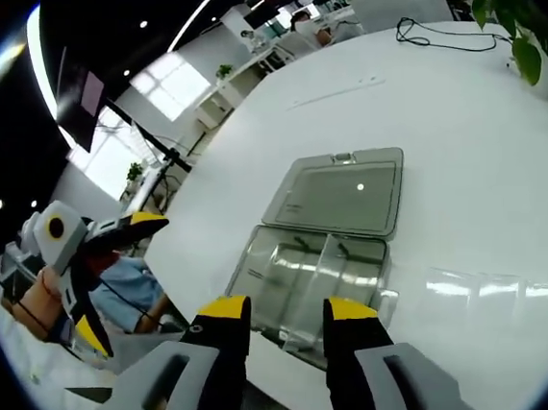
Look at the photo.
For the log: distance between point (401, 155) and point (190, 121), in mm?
roughly 5460 millimeters
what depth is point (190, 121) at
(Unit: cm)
roughly 466.1 centimeters
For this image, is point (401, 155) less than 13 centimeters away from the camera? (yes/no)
no
